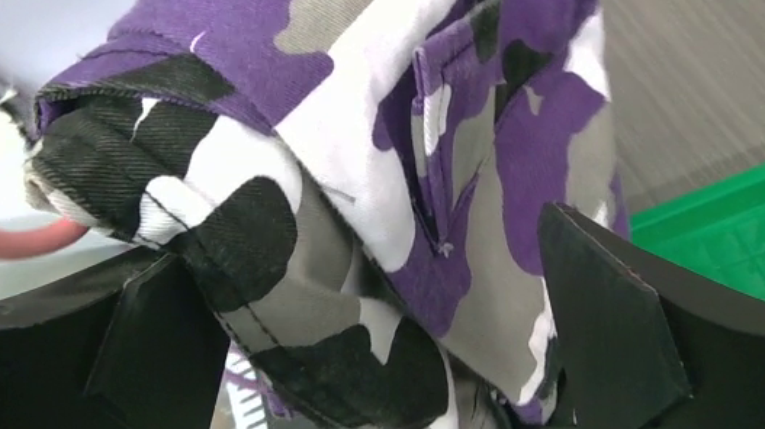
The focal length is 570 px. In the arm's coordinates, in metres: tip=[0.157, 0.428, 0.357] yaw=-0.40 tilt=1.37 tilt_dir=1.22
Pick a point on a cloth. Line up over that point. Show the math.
Cloth: pixel (337, 110)
Going straight down, the gripper lands at: (392, 218)
Offset right in the picture ~ 0.000 m
Offset up in the picture ~ 0.008 m
Picture right, in the arm's axes = (cos(yaw), sin(yaw)) = (cos(-0.40), sin(-0.40)) = (0.921, -0.389)
Picture up, in the arm's axes = (-sin(yaw), cos(yaw)) = (0.389, 0.921)
Move = offset right * picture right + offset up * picture up = 0.000 * (0.921, -0.389) + 0.008 * (0.389, 0.921) = (0.003, 0.007) m
New position = tip + move = (0.157, 0.428) + (0.003, 0.007) = (0.160, 0.435) m
Length of the move = sqrt(0.003**2 + 0.007**2) = 0.008 m
Already lined up (within 0.02 m)? 0.008 < 0.02, so yes
